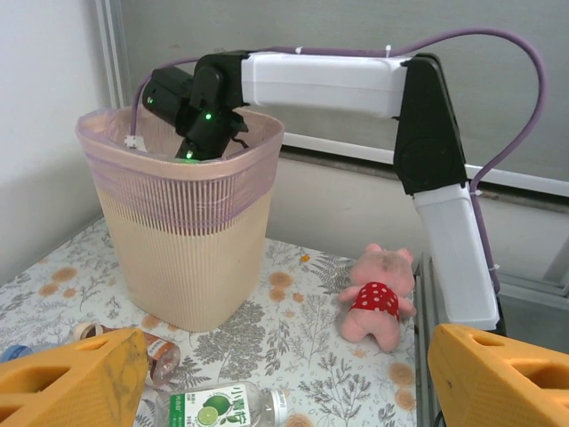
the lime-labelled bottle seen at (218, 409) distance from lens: 0.415 m
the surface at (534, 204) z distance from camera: 0.714 m
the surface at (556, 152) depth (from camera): 0.652 m
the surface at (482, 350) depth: 0.074 m
